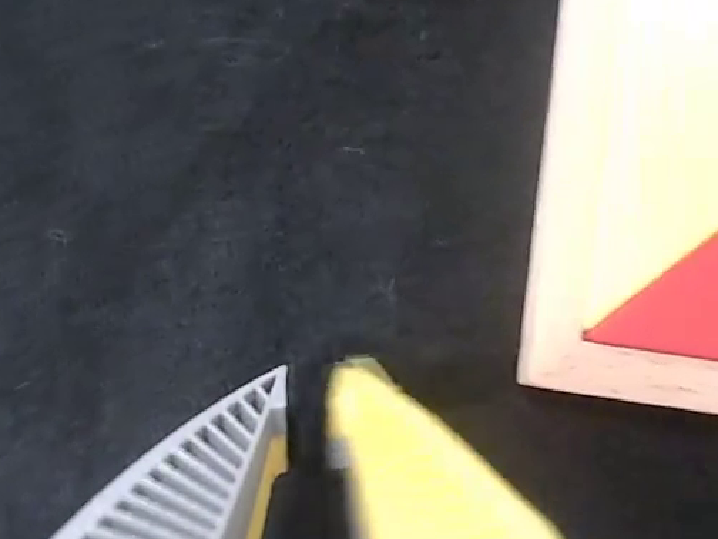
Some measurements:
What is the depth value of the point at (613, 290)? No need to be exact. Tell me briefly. The camera is 14 cm from the point at (613, 290).
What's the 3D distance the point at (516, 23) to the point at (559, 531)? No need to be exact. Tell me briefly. approx 11 cm
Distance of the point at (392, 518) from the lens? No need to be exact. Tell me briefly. 9 cm from the camera.
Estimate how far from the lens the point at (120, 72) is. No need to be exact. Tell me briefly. Around 14 cm.
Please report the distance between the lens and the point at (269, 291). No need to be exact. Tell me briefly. Around 14 cm.
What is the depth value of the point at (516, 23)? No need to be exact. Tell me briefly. It's 14 cm away.
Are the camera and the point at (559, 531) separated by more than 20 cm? no
